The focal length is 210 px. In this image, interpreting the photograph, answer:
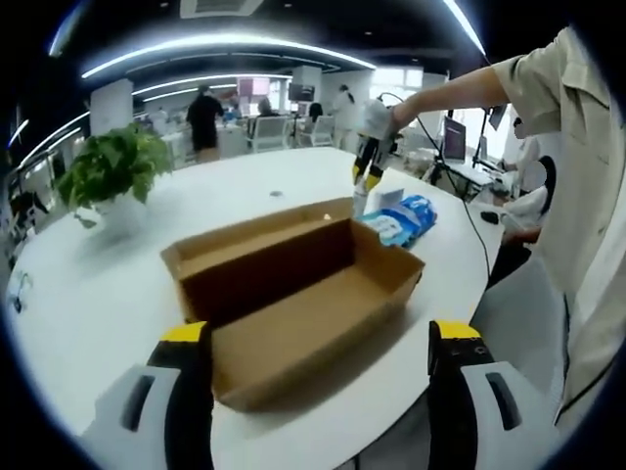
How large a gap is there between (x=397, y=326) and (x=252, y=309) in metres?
0.22

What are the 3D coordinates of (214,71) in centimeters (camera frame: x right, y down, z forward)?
(-278.1, -423.8, 363.3)

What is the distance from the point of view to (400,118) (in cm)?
34.2

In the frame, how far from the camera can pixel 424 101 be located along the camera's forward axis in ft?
1.02

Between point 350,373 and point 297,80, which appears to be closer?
point 350,373

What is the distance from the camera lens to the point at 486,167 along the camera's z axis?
1473mm

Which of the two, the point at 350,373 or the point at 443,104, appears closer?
the point at 350,373

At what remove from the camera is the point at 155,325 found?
219mm

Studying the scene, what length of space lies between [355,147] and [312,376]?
4.39m

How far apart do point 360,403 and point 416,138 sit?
5174 mm

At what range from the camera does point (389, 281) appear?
0.32 metres

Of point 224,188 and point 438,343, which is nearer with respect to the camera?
point 438,343

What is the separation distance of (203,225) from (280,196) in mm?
248

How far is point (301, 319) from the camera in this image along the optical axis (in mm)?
276

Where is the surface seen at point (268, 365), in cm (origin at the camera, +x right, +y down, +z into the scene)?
(-6.4, 16.2, 21.1)

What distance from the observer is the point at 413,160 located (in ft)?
7.86

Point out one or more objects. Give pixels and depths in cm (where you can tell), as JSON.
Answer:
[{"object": "potted green plant", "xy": [112, 166]}, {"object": "round white table", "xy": [89, 294]}, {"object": "open cardboard shoe box", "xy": [293, 294], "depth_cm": 31.3}, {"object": "pale short-sleeved shirt", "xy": [577, 187]}]

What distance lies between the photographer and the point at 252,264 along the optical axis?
26.6cm
